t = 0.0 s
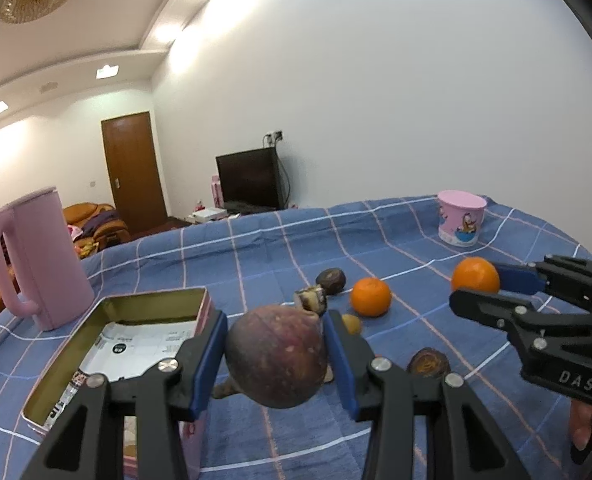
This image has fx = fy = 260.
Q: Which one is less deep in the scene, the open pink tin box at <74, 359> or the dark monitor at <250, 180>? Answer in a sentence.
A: The open pink tin box is nearer the lens.
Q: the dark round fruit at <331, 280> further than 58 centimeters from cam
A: no
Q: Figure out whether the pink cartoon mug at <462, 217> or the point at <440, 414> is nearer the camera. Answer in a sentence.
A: The point at <440, 414> is in front.
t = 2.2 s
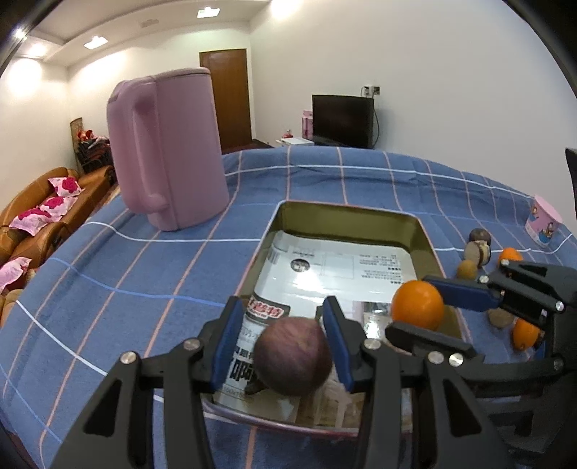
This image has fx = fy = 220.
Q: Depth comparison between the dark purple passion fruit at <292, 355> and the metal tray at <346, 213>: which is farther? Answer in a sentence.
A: It would be the metal tray.
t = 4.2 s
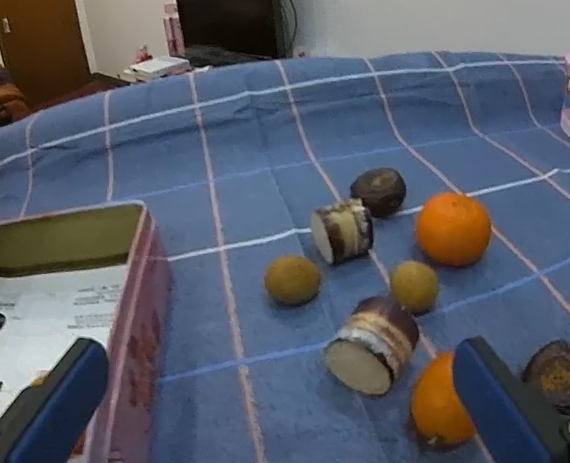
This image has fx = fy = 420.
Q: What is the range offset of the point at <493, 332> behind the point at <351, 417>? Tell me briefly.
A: 2.7 centimeters behind.
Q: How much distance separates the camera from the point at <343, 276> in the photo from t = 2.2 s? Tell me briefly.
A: About 20.1 centimeters.
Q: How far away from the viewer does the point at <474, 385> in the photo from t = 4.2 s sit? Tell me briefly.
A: About 9.3 centimeters from the camera.
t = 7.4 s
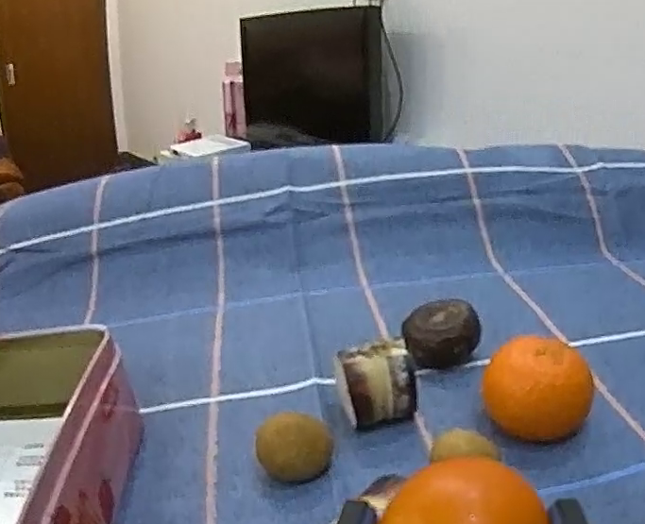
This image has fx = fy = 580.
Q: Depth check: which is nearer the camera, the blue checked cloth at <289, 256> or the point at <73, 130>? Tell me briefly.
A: The blue checked cloth at <289, 256>, it seems.
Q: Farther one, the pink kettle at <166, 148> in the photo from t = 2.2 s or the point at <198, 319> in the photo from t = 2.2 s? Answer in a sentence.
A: That would be the pink kettle at <166, 148> in the photo from t = 2.2 s.
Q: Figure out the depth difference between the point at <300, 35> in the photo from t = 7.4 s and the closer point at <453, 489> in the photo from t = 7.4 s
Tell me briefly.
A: About 169.3 centimeters.
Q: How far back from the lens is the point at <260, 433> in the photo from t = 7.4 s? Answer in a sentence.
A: Its depth is about 20.7 centimeters.
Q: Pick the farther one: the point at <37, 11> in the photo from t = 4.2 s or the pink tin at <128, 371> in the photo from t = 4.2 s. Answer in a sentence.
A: The point at <37, 11> in the photo from t = 4.2 s is the more distant one.
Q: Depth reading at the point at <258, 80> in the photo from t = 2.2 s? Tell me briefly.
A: Maybe 313.9 centimeters.
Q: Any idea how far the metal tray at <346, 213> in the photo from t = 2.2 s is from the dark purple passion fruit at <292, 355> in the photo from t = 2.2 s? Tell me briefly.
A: Somewhere around 16.4 centimeters.
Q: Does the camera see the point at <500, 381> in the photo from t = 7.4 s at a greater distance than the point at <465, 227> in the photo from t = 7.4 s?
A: no
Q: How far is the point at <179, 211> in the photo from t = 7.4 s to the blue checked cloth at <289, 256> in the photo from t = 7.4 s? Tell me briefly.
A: Roughly 8.7 centimeters in a straight line.
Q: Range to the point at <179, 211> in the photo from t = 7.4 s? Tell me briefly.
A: Depth: 39.5 centimeters.
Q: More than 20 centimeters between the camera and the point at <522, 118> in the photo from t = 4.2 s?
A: yes
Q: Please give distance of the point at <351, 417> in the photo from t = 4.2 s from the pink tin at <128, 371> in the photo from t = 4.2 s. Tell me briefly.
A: Approximately 9.5 centimeters.
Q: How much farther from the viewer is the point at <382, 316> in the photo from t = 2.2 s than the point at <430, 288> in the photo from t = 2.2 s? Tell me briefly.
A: About 5.7 centimeters further away.
